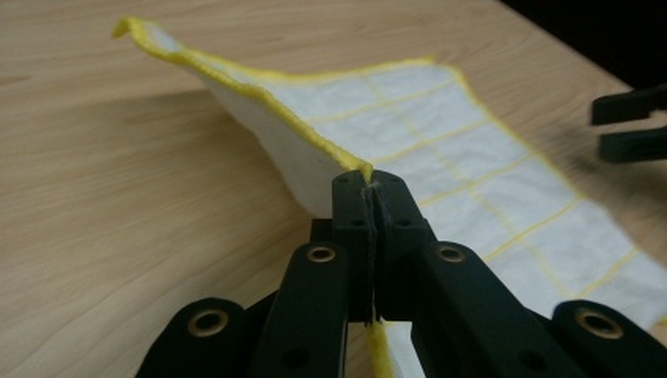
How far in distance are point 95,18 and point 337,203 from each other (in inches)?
10.59

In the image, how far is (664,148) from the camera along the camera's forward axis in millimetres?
231

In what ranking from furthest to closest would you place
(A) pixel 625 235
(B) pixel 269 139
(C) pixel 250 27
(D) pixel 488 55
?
1. (D) pixel 488 55
2. (C) pixel 250 27
3. (A) pixel 625 235
4. (B) pixel 269 139

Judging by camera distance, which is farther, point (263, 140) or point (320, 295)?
point (263, 140)

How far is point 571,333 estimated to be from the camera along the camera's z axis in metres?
0.054

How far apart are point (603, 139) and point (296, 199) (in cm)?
22.5

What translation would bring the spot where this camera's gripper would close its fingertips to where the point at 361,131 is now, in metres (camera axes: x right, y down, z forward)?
(0.010, -0.043, 0.131)

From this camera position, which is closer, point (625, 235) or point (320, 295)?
point (320, 295)

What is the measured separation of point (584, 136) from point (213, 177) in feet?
1.091

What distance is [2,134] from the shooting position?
0.563 ft

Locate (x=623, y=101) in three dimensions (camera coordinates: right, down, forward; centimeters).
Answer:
(22.6, -6.8, 26.4)

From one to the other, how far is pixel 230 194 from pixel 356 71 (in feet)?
0.542

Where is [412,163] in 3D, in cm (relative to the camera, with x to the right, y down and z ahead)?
(5.4, -1.8, 23.4)

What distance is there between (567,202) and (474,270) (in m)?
0.231

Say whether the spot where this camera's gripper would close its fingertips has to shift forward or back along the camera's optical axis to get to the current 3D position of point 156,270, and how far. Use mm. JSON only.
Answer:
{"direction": "forward", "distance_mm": 39}

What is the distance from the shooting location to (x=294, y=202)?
19.1cm

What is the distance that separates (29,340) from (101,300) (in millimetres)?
24

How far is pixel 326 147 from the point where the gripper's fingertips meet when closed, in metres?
0.042

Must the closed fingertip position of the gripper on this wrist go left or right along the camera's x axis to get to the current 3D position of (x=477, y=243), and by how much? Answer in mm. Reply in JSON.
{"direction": "right", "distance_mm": 77}

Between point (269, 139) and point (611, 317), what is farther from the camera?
point (269, 139)

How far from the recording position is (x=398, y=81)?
0.296 metres

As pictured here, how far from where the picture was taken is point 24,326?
4.96 inches

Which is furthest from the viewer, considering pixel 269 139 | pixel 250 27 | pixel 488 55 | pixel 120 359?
pixel 488 55

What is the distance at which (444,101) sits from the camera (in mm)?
293

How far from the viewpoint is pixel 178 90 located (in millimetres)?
222

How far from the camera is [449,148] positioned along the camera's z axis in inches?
9.94

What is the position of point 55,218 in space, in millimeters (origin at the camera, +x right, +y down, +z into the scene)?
(-125, 13, 153)
